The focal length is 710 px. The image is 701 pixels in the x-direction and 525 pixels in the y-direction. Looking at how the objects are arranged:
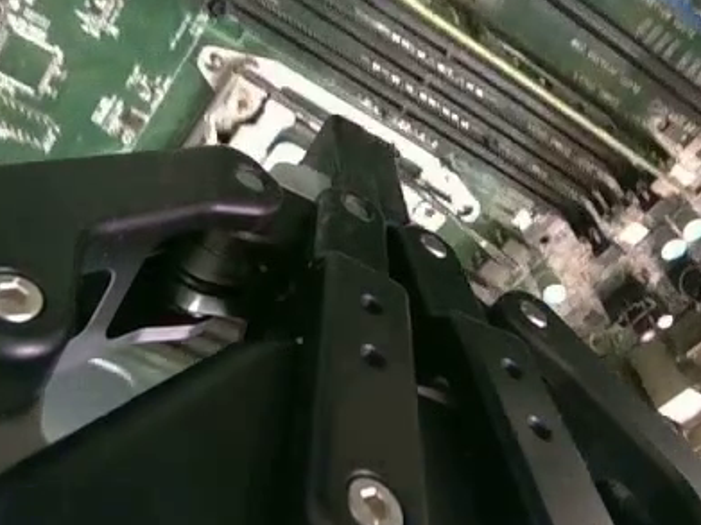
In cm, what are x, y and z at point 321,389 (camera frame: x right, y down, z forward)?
(-0.3, 1.4, 7.8)

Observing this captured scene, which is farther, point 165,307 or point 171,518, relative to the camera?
point 165,307

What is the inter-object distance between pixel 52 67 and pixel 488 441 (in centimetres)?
17.0

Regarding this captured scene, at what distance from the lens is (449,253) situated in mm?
133

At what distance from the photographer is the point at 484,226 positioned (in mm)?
246

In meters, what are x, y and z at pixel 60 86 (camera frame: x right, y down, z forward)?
(-0.086, -0.052, 0.201)

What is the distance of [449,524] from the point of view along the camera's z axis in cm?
7.9

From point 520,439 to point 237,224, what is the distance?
52 millimetres

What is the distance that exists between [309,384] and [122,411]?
0.80 inches

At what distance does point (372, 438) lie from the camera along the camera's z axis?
2.95 inches

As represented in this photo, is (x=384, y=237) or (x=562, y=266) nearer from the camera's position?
(x=384, y=237)

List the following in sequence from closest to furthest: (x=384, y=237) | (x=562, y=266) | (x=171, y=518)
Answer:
(x=171, y=518)
(x=384, y=237)
(x=562, y=266)

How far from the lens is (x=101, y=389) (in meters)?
0.254

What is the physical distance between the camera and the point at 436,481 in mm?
84

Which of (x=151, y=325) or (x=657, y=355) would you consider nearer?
(x=151, y=325)

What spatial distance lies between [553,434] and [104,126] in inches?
6.64

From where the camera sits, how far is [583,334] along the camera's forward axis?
0.920 feet

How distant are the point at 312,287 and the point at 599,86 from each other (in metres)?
0.153

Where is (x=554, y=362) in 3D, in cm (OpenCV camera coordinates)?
(3.2, 1.5, 11.5)

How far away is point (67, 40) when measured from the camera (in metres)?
0.193

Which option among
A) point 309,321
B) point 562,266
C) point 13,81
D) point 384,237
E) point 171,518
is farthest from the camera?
point 562,266

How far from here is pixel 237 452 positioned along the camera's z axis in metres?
0.074

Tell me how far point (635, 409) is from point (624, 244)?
0.129m
